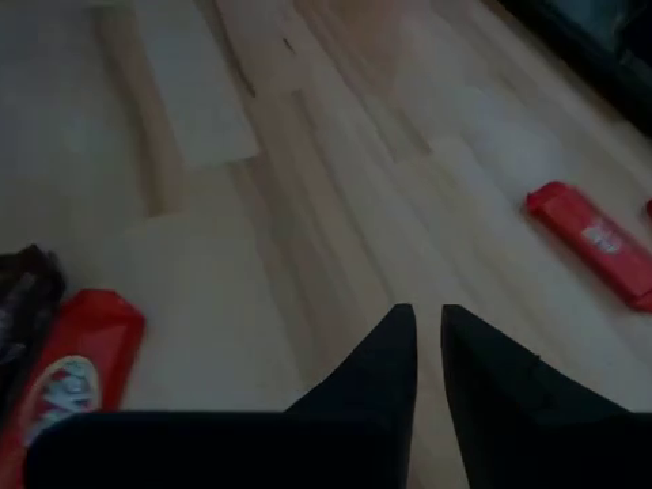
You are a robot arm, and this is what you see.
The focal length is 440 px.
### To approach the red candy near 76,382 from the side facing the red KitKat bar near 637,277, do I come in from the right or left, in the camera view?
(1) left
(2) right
(2) right

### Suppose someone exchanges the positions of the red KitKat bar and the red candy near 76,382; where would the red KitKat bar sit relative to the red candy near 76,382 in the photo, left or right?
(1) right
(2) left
(2) left

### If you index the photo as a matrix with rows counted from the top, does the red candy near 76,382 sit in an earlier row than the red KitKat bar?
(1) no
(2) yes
(1) no

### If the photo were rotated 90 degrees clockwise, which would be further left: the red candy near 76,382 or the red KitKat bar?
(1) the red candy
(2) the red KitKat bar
(1) the red candy

